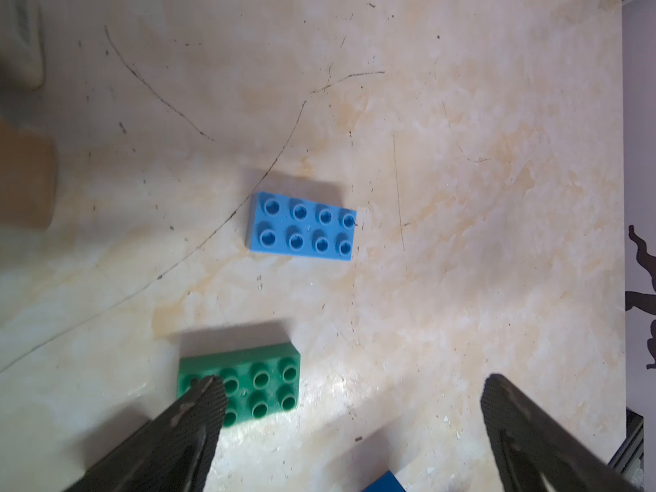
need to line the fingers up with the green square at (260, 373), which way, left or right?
left

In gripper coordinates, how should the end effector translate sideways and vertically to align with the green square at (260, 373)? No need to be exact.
0.05 m left, then 0.04 m down

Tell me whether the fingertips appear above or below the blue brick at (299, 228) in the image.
below

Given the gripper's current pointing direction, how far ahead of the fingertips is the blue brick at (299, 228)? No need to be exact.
0.09 m

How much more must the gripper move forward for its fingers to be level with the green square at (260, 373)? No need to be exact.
0.04 m

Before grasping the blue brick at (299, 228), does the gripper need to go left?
yep

